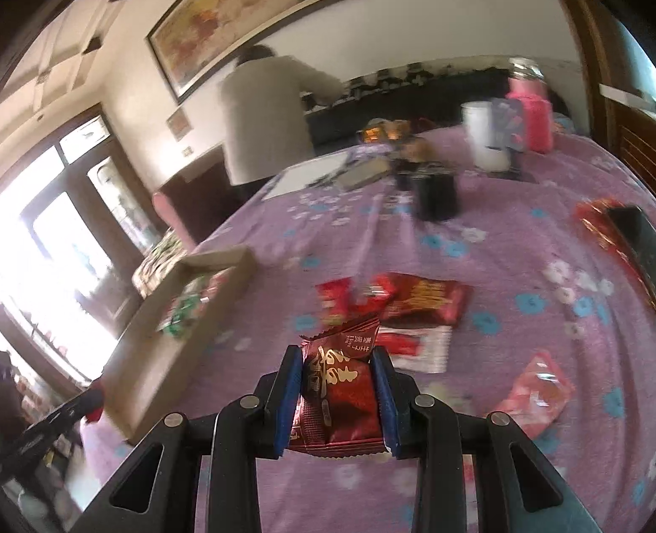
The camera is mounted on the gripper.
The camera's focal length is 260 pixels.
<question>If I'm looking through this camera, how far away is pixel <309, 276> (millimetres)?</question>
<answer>Approximately 306 mm</answer>
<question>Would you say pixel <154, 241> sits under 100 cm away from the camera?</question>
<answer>No</answer>
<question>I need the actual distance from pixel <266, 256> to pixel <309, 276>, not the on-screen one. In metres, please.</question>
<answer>Approximately 0.111 m</answer>
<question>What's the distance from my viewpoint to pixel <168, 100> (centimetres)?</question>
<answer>Approximately 182.5 cm</answer>
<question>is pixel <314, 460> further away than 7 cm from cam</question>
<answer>Yes</answer>
